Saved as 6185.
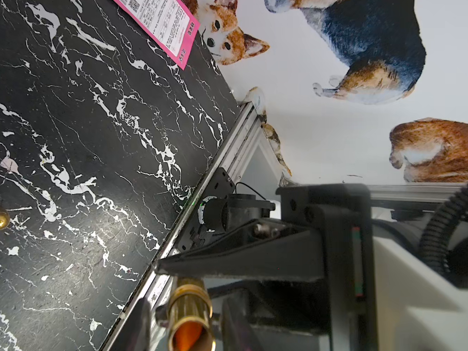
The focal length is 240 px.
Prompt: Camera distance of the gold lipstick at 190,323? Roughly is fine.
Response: 10 cm

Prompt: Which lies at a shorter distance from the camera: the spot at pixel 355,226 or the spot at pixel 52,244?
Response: the spot at pixel 355,226

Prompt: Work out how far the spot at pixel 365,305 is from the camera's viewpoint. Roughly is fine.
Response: 13 cm

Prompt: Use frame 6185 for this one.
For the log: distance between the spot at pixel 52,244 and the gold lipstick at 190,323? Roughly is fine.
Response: 28 cm

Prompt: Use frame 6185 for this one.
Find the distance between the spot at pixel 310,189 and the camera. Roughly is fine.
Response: 15 cm

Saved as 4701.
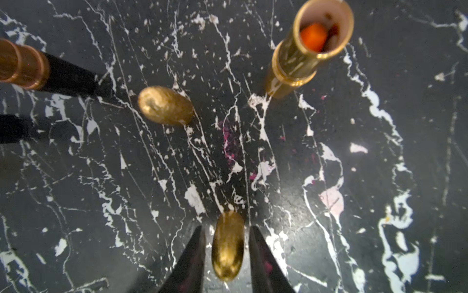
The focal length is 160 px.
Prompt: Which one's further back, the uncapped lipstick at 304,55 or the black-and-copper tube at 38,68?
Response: the black-and-copper tube

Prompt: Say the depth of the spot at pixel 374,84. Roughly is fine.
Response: 10 cm

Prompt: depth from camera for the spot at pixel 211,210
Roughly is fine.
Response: 11 cm

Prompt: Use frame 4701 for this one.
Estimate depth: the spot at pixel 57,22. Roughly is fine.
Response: 11 cm

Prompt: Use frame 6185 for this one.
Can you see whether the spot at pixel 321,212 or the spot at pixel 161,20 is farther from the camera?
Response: the spot at pixel 161,20

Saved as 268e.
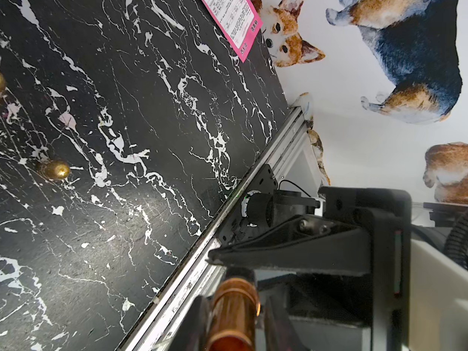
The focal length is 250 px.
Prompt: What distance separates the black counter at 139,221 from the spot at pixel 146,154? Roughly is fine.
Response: 9 cm

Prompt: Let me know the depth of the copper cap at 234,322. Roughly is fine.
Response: 9 cm

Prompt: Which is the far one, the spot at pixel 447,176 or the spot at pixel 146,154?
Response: the spot at pixel 447,176

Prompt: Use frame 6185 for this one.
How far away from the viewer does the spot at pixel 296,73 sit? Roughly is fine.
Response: 55 cm

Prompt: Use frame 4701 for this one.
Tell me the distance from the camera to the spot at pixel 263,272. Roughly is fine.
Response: 6 cm

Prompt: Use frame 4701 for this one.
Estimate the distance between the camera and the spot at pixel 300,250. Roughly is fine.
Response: 11 cm

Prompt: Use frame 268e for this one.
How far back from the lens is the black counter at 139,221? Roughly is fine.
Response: 36 cm

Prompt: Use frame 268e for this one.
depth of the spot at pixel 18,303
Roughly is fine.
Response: 27 cm

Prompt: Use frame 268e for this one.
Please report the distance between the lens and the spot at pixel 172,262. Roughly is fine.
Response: 41 cm

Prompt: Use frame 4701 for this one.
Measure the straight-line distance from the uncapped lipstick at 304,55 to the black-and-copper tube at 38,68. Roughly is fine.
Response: 13 cm

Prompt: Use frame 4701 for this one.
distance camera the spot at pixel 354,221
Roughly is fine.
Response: 11 cm

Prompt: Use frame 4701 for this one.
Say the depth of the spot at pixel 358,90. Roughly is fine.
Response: 10 cm

